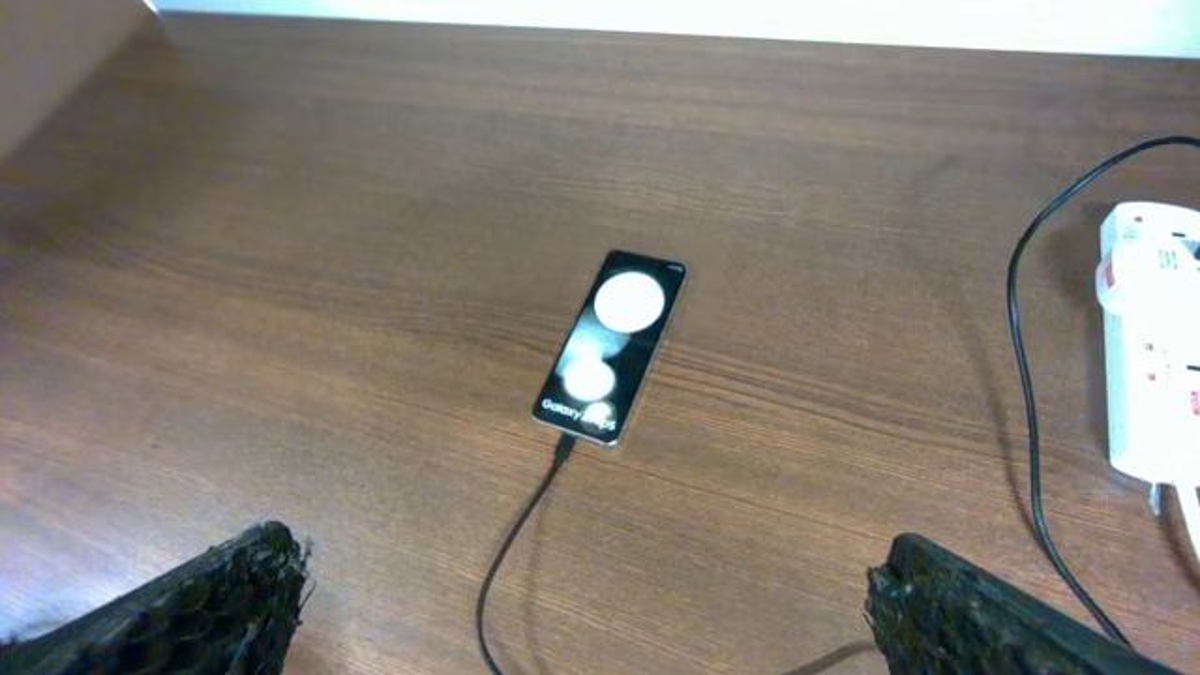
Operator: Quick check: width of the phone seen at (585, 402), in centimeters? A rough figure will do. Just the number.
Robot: 7
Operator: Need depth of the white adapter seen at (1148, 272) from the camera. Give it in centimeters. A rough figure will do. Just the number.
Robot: 38
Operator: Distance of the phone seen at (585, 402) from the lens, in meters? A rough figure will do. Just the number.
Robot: 0.46
